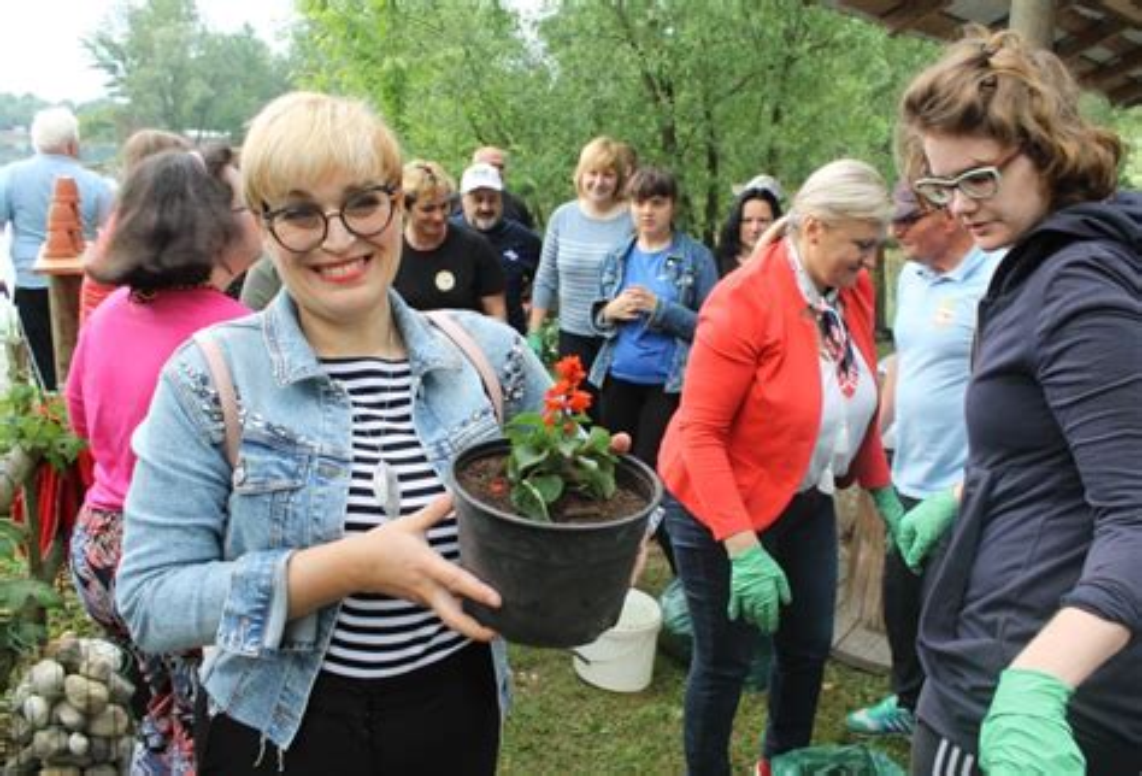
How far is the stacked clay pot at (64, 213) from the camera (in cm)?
376.4
